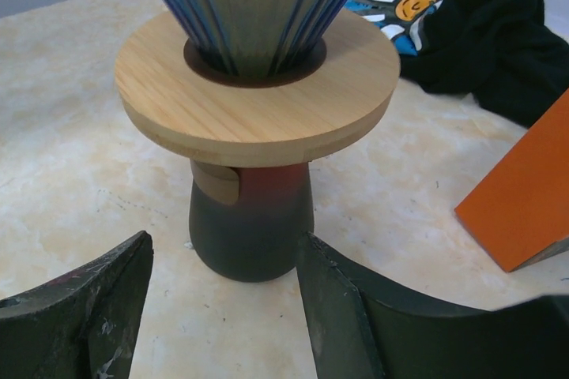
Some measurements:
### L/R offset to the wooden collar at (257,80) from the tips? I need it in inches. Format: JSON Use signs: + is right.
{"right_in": 0.5}

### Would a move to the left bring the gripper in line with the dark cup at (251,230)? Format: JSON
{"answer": false}

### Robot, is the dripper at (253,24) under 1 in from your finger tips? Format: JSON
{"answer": false}

